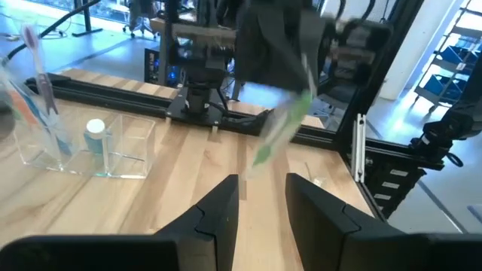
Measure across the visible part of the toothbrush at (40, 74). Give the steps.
True span ≈ 18.2 cm
Opposite edges: (25, 24), (65, 153)
Apparent span = √((65 − 25)² + (153 − 24)²) = 135 px
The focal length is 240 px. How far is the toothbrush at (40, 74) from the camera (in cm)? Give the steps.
Depth = focal length × true span ÷ apparent span = 240 × 18.2 ÷ 135 = 32.4 cm
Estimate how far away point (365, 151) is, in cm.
60.7
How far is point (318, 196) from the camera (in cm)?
8.0
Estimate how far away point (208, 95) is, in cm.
55.9
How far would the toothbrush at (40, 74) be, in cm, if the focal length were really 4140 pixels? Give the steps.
Depth = focal length × true span ÷ apparent span = 4140 × 18.2 ÷ 135 = 558.1 cm
